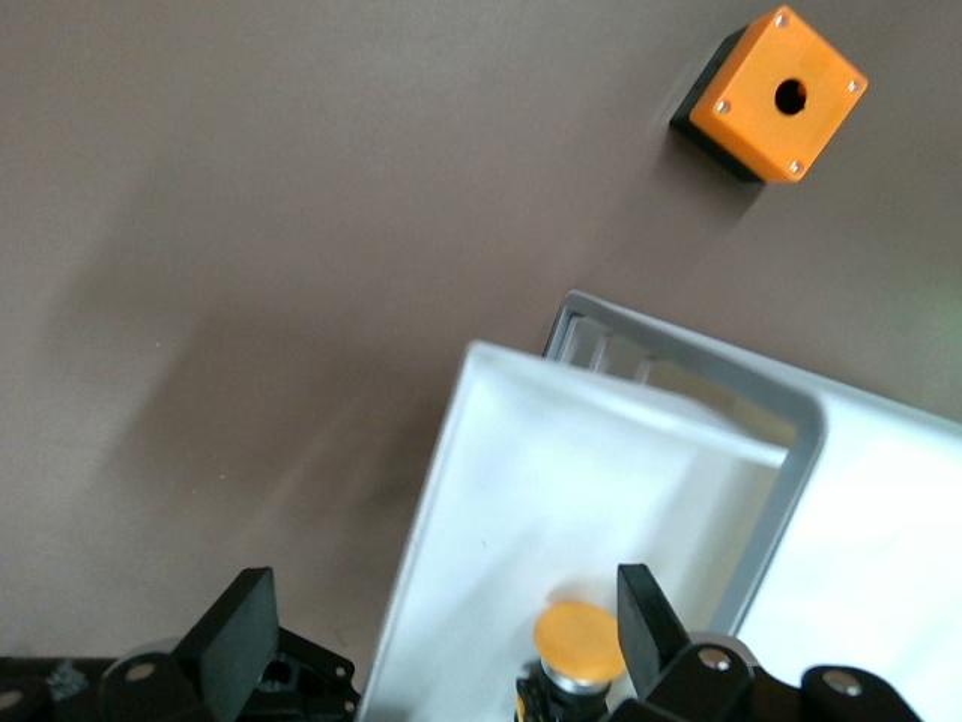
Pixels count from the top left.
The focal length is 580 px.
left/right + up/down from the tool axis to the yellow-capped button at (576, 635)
Right 4.8 cm, then down 5.6 cm.

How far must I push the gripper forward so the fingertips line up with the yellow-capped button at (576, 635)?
~6.1 cm.

